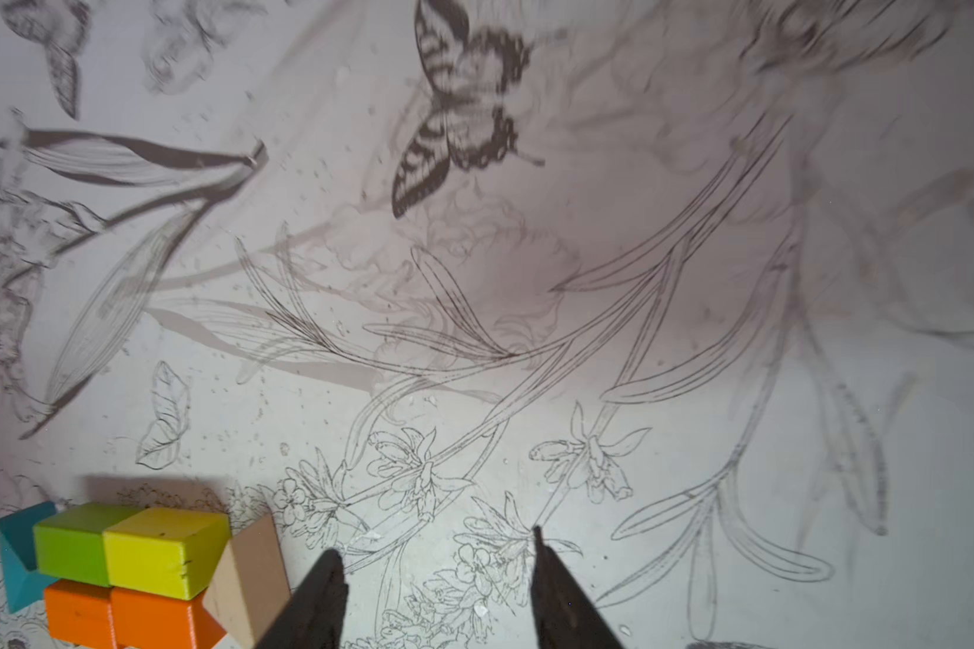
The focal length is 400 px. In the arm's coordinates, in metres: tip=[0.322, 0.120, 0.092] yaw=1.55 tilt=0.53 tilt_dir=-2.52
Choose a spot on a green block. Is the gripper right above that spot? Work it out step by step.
Green block: at (66, 535)
Where the gripper would land: (501, 462)
Offset right in the picture ≈ -0.242 m
Offset up in the picture ≈ -0.059 m
Picture right, in the arm's axes = (cos(yaw), sin(yaw)) = (cos(1.55), sin(1.55)) = (0.021, 1.000)
Picture up, in the arm's axes = (-sin(yaw), cos(yaw)) = (-1.000, 0.021)
Move = offset right × picture right + offset up × picture up = -0.242 × (0.021, 1.000) + (-0.059) × (-1.000, 0.021) = (0.054, -0.243) m
Target = tip + move = (0.322, 0.120) + (0.054, -0.243) = (0.376, -0.123) m
Length of the move = √(0.054² + (-0.243)²) = 0.249 m
Lined up (within 0.02 m)? 0.249 ≥ 0.02, so no
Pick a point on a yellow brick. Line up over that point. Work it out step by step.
Yellow brick: at (165, 548)
Where the gripper would land: (501, 462)
Offset right in the picture ≈ -0.165 m
Offset up in the picture ≈ -0.051 m
Picture right, in the arm's axes = (cos(yaw), sin(yaw)) = (cos(1.55), sin(1.55)) = (0.021, 1.000)
Picture up, in the arm's axes = (-sin(yaw), cos(yaw)) = (-1.000, 0.021)
Move = offset right × picture right + offset up × picture up = -0.165 × (0.021, 1.000) + (-0.051) × (-1.000, 0.021) = (0.048, -0.166) m
Target = tip + move = (0.322, 0.120) + (0.048, -0.166) = (0.370, -0.046) m
Length of the move = √(0.048² + (-0.166)²) = 0.173 m
Lined up before moving (within 0.02 m)? 0.173 ≥ 0.02, so no
